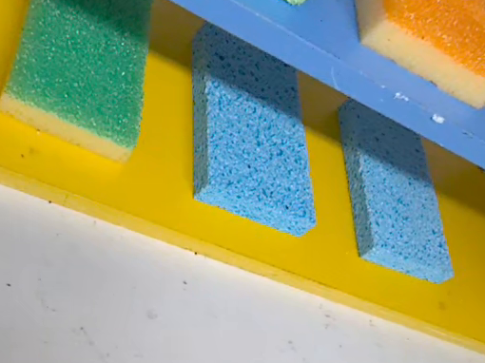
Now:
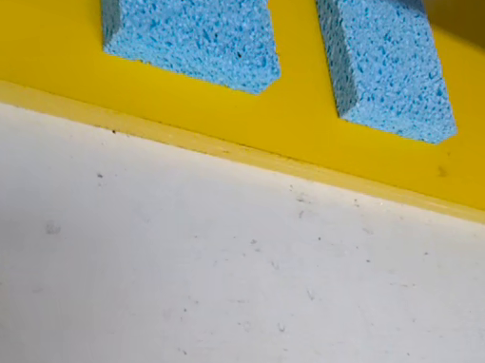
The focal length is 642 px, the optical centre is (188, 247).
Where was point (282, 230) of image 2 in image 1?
[312, 336]
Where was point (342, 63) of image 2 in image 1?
[364, 217]
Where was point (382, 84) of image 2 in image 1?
[394, 235]
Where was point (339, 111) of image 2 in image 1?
[359, 252]
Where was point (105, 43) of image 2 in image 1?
[195, 193]
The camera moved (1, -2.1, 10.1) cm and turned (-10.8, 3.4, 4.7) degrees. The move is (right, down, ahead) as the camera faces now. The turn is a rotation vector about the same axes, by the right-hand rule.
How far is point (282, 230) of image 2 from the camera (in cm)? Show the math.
In image 1: (312, 336)
Lens distortion: small, but non-square pixels can throw off triangulation
Depth by eye ≈ 28.5 cm
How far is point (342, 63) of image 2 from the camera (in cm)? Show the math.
In image 1: (364, 217)
Lens distortion: small, but non-square pixels can throw off triangulation
Depth by eye ≈ 31.2 cm
